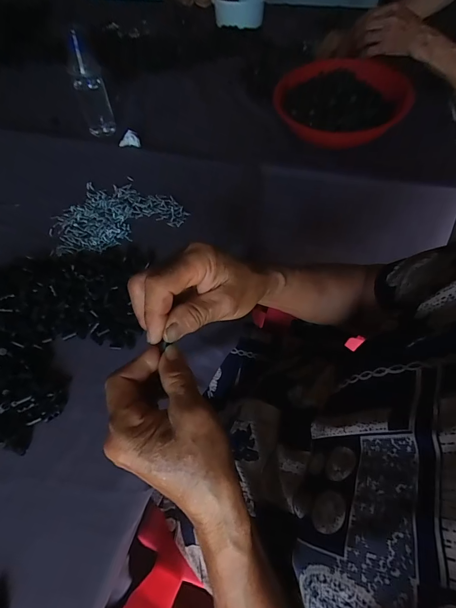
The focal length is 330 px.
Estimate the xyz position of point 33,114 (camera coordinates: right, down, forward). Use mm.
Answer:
(-452, -442, 780)

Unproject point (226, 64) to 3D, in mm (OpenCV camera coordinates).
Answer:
(-4, -651, 910)

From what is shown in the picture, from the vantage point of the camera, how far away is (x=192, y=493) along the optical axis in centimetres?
19.1

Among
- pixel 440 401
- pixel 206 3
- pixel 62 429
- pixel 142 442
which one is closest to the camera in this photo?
pixel 142 442

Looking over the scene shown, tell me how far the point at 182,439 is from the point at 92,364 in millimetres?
263

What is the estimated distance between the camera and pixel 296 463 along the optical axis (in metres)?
0.30

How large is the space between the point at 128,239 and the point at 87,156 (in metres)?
0.26

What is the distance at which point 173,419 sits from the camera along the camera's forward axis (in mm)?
202

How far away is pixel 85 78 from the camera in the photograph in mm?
660

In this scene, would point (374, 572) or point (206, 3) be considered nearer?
point (374, 572)

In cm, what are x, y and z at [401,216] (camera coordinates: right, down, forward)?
(32.8, -16.4, 63.2)

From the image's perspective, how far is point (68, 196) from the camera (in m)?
0.61

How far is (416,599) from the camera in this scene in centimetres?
17.3

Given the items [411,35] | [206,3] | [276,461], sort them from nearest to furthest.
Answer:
1. [276,461]
2. [411,35]
3. [206,3]

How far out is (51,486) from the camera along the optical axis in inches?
13.80

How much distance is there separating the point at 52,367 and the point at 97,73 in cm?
60.7

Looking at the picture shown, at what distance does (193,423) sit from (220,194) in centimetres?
52.4

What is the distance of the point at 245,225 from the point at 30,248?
1.277 feet

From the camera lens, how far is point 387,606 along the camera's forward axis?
184 millimetres

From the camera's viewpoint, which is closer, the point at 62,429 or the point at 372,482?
the point at 372,482

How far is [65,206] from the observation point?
58.6cm

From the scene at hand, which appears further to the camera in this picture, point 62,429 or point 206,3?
point 206,3

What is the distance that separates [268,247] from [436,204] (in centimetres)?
31.6
